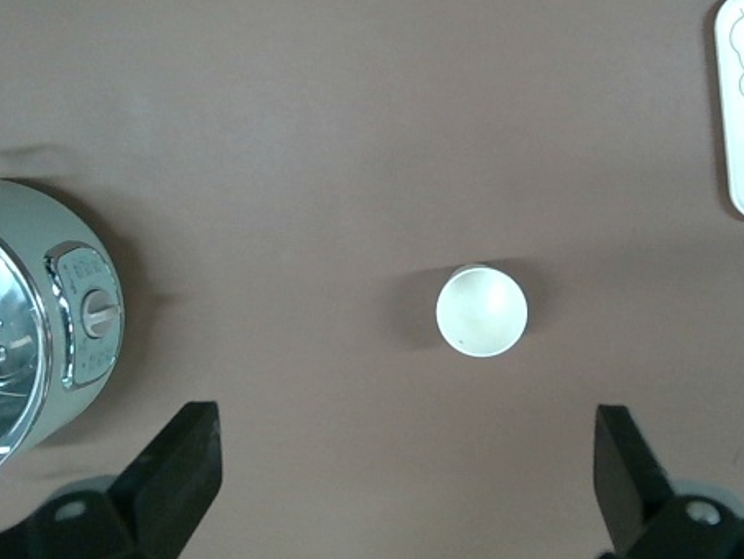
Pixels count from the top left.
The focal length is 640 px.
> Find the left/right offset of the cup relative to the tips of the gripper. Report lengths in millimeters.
right: 43
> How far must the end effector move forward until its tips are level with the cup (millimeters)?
417
